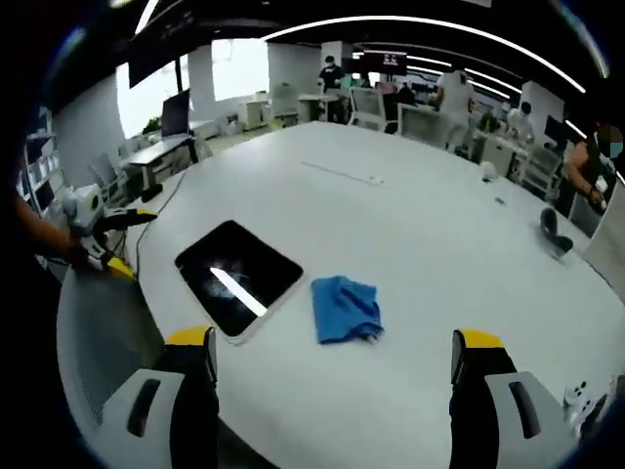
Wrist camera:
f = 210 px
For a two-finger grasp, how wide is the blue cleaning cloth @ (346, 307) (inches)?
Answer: 3.2
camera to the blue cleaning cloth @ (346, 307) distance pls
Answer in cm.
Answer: 26.0
